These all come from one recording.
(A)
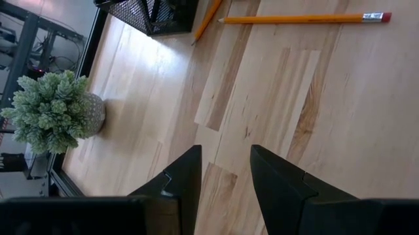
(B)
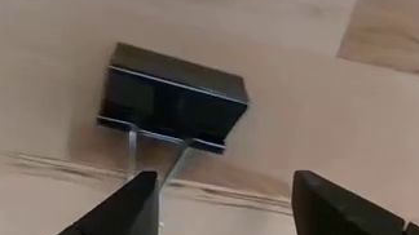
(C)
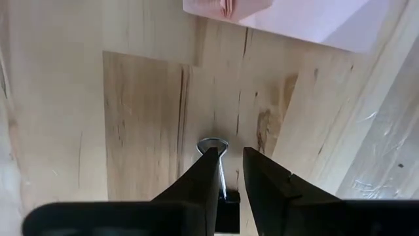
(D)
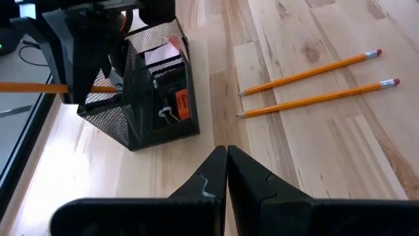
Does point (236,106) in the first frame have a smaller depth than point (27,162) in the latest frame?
Yep.

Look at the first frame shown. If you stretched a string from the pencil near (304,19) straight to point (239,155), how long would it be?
160 mm.

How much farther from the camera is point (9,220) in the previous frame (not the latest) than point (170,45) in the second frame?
31 mm.

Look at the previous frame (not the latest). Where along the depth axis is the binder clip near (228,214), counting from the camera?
122 mm.

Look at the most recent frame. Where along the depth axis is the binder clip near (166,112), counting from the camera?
266 mm.

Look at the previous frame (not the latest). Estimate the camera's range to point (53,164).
118 mm.

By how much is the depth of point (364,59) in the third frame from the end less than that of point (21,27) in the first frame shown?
2433 mm.

